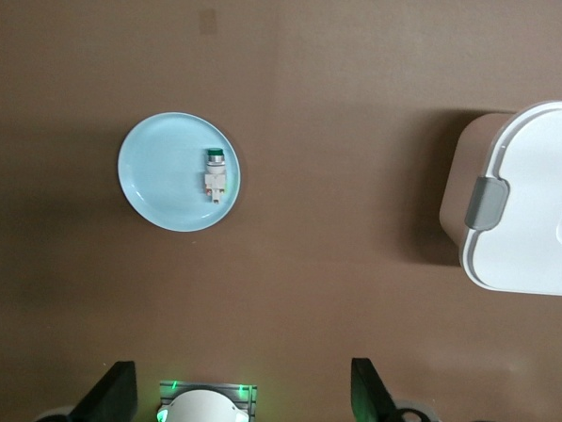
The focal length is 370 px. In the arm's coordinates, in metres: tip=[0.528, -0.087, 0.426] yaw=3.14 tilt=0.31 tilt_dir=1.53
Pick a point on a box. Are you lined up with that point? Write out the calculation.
Box: at (520, 198)
Spot straight below the gripper: (264, 161)
Offset right in the picture ≈ 0.306 m
Offset up in the picture ≈ -0.016 m
Picture right, in the arm's axes = (cos(yaw), sin(yaw)) = (cos(3.14), sin(3.14)) = (-1.000, 0.002)
Picture up, in the arm's axes = (-sin(yaw), cos(yaw)) = (-0.002, -1.000)
Move = offset right × picture right + offset up × picture up = 0.306 × (-1.000, 0.002) + (-0.016) × (-0.002, -1.000) = (-0.306, 0.017) m
Goal = tip + move = (0.528, -0.087) + (-0.306, 0.017) = (0.222, -0.070) m
Distance to move = √((-0.306)² + 0.017²) = 0.306 m
Lined up (within 0.02 m)? 0.306 ≥ 0.02, so no
